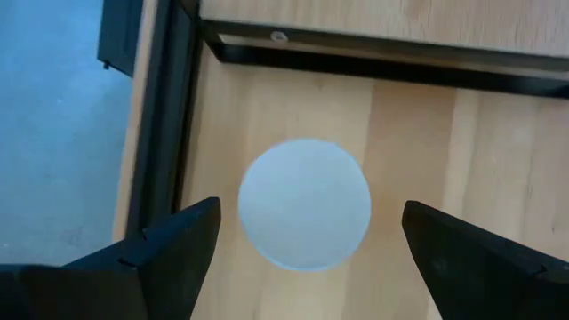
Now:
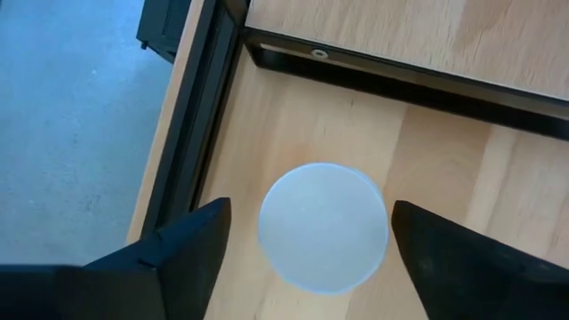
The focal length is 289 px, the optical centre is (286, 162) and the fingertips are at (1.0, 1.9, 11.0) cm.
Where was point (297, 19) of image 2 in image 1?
[251, 5]
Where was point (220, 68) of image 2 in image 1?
[182, 71]
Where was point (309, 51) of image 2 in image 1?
[268, 34]
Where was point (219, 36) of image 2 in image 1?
[177, 36]
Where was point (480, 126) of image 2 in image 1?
[445, 92]
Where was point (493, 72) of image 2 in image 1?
[448, 34]
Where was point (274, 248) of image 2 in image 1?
[260, 231]
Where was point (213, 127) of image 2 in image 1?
[184, 129]
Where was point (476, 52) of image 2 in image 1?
[429, 16]
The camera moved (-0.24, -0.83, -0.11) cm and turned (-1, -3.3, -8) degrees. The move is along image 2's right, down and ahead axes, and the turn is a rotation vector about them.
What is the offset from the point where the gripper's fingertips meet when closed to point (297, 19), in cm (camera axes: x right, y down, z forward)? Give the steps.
In image 1: (251, 5)
Lens distortion: small
With the camera's turn undone = (251, 5) rotated by (1, 3.3, 8) degrees = (290, -3)
Parallax in y = -3 − 19 = -22 px
Pixels from centre = -3 − 162 = -165 px
Depth = (focal length × move down − pixels from centre × move ahead) / parallax = (289 × (-0.83) − (-165) × (-0.11)) / (-22) = (-239.87 − 18.15) / (-22) = -258.02 / (-22) = 11.7 cm
Right of the camera = (x − centre x) × depth / focal length = (297 − 286) × 11.7 / 289 = 0.4 cm
Down from the camera = (y − centre y) × depth / focal length = (19 − 162) × 11.7 / 289 = -5.8 cm
Offset = (right, down, depth) − fingertips = (0.4, -5.8, 11.7) − (1.0, 1.9, 11.0) = (-0.6, -7.7, 0.7) cm
Between the fingers? no
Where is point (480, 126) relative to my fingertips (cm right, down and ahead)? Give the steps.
In image 1: (445, 92)
Lens distortion: small
With the camera's turn undone = (445, 92) rotated by (1, 3.3, 8) degrees = (477, 109)
Parallax in y = 109 − 126 = -17 px
Pixels from centre = 109 − 162 = -53 px
Depth = (focal length × move down − pixels from centre × move ahead) / parallax = (289 × (-0.83) − (-53) × (-0.11)) / (-17) = (-239.87 − 5.83) / (-17) = -245.7 / (-17) = 14.5 cm
Right of the camera ≈ 9.9 cm
Down from the camera ≈ -1.8 cm
Offset = (right, down, depth) − fingertips = (9.9, -1.8, 14.5) − (1.0, 1.9, 11.0) = (8.9, -3.7, 3.5) cm
Between the fingers? no
